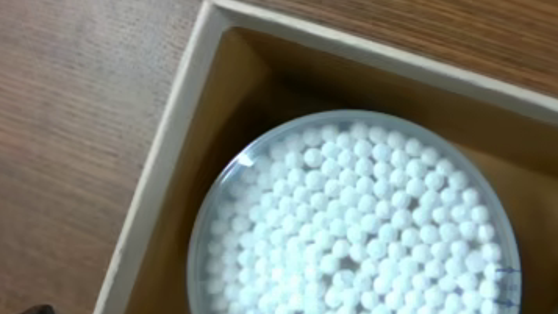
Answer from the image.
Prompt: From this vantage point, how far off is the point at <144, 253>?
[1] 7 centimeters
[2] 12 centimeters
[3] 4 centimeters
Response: 2

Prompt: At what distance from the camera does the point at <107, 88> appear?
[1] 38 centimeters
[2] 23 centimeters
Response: 2

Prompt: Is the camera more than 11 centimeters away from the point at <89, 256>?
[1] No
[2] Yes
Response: 2

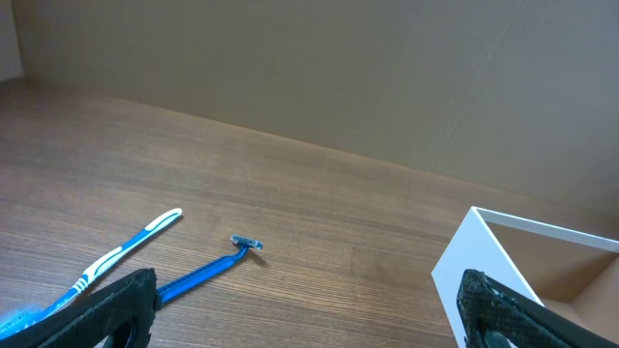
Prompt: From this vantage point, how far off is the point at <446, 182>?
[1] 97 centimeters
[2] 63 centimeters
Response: 2

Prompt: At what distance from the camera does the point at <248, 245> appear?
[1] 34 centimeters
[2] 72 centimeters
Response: 1

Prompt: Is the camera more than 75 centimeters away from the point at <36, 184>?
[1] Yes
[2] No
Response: 2

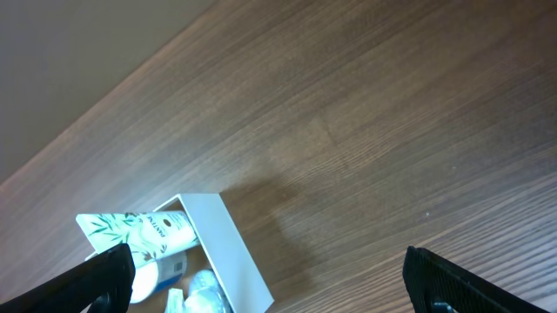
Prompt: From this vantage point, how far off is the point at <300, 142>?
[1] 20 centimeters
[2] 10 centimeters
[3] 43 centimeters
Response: 3

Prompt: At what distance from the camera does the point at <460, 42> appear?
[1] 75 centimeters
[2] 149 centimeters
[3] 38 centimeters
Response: 3

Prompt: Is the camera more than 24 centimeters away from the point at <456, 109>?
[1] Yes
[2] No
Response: 1

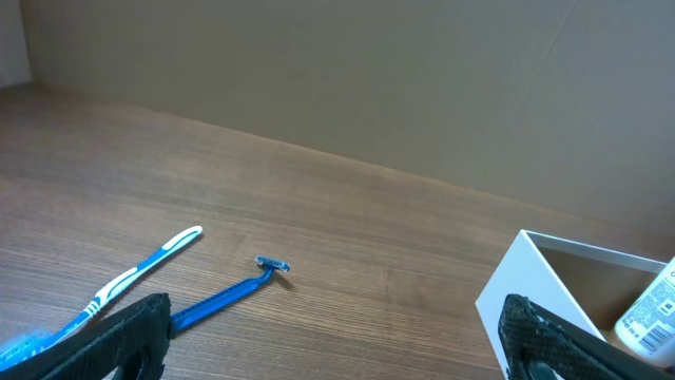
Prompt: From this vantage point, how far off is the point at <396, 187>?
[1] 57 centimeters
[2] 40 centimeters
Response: 1

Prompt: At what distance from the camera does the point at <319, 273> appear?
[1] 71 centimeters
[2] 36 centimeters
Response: 2

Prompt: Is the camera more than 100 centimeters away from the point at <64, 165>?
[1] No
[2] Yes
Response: 1

